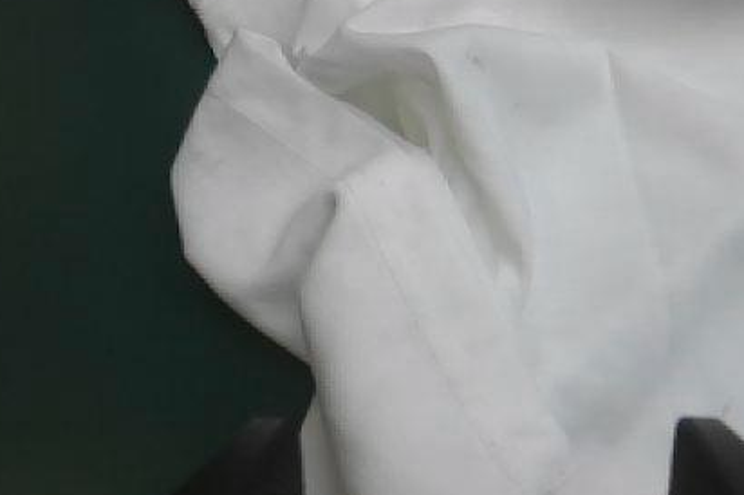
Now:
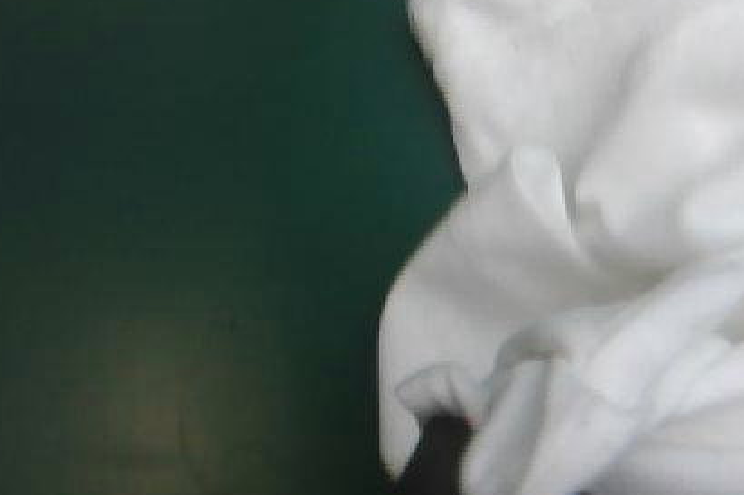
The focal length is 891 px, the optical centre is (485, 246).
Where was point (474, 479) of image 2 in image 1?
moved
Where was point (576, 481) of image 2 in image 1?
moved
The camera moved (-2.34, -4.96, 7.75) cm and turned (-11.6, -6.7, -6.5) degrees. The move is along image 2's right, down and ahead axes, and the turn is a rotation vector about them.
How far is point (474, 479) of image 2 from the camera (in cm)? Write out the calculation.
Same point in image 1: it moved, so can't triangulate
Depth by eye ≈ 9.8 cm
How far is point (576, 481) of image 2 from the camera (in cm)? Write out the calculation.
Same point in image 1: it moved, so can't triangulate
Depth by eye ≈ 9.8 cm
